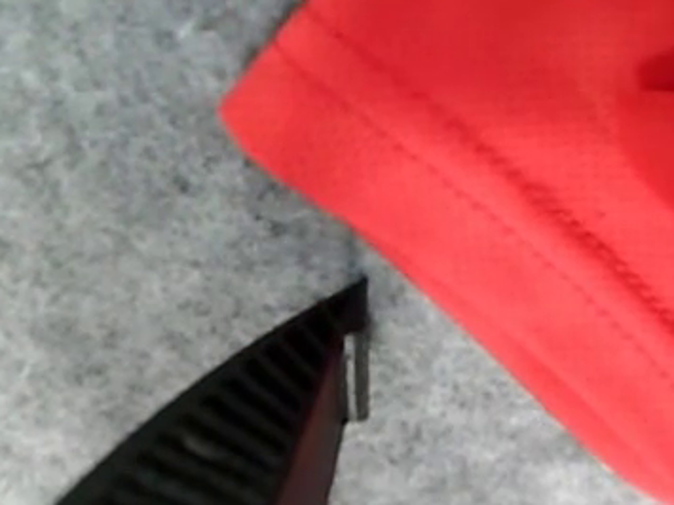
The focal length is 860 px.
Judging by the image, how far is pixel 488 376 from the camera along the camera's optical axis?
119mm

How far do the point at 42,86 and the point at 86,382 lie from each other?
45mm

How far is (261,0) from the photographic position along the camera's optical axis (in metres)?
0.093

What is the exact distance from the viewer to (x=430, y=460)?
0.419ft

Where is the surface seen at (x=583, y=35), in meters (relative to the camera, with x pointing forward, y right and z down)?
(0.093, 0.027, -0.024)

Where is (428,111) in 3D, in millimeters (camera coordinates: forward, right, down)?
(98, 10, -16)

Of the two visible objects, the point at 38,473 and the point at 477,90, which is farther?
the point at 38,473

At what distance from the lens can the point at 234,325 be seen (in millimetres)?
118

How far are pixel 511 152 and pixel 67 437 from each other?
0.078 m

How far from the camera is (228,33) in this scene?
0.095 metres

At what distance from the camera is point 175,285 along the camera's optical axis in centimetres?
11.6

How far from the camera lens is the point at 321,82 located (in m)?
0.098

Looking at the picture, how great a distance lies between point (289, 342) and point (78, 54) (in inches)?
1.71

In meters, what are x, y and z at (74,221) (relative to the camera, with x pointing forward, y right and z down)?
(0.111, -0.033, -0.004)

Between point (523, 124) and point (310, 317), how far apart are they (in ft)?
0.120

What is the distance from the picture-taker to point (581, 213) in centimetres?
10.4

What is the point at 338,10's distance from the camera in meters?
0.093

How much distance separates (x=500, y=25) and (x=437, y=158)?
1.7 cm

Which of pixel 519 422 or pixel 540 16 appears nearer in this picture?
pixel 540 16

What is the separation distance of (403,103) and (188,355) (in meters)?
0.048

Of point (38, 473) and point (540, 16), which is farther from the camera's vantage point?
point (38, 473)
